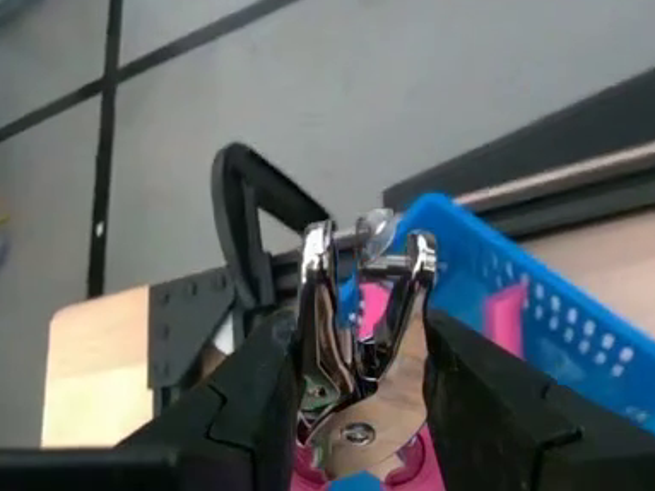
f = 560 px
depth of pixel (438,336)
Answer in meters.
Roughly 0.094 m.

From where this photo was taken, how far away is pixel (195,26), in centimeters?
173.5 cm or so.

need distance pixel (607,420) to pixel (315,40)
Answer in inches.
About 60.9 in, straight-line.

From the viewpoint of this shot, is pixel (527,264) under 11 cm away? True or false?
False

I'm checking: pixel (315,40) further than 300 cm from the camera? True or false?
False

